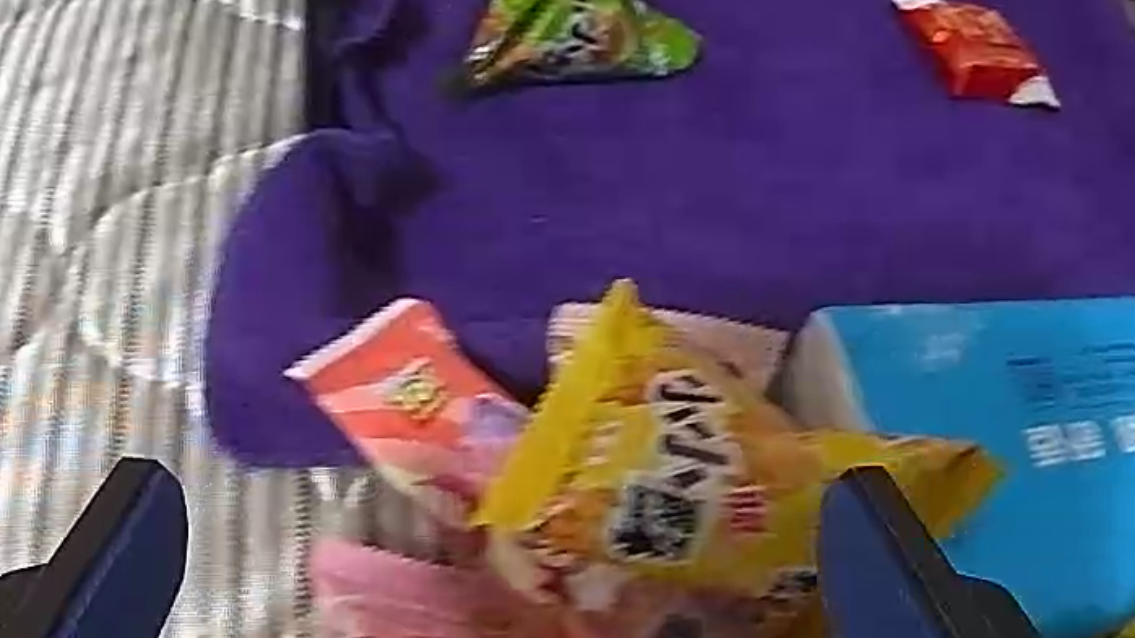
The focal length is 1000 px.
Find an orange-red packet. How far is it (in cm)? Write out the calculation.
Location: (403, 390)
Endpoints: (364, 461), (473, 361)
Apparent size = sqrt((473 - 364)**2 + (461 - 361)**2) = 148 px
Real size ~ 3.0 cm
Depth = focal length * real size / apparent size = 1000 * 3.0 / 148 = 20.3 cm
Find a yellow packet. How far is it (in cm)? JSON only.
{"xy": [692, 491], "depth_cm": 16.2}
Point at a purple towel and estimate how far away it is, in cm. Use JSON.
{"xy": [741, 166], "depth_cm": 30.9}
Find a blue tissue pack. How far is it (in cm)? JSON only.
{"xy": [1067, 439], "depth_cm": 19.1}
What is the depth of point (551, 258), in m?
0.28
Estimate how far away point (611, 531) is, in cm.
16.2
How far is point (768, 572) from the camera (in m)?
0.16
